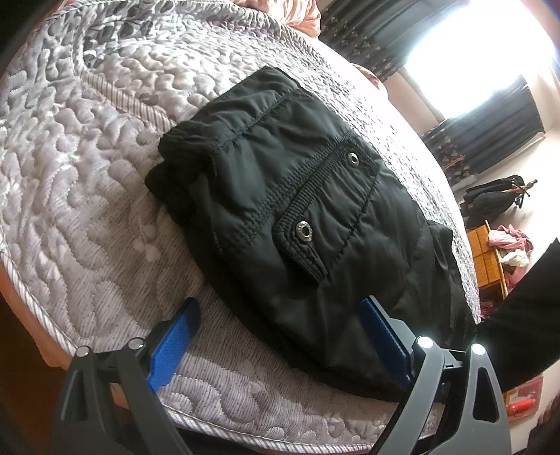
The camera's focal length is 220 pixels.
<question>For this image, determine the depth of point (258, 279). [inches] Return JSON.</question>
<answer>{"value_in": 4.6}</answer>
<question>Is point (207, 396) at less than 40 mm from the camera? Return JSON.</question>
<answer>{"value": false}</answer>
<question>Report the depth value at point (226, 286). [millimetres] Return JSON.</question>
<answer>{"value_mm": 122}</answer>
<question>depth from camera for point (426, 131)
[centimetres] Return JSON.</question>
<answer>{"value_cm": 242.3}</answer>
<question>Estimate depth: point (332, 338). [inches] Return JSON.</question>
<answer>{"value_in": 5.4}</answer>
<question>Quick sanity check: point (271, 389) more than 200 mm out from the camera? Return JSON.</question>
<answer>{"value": false}</answer>
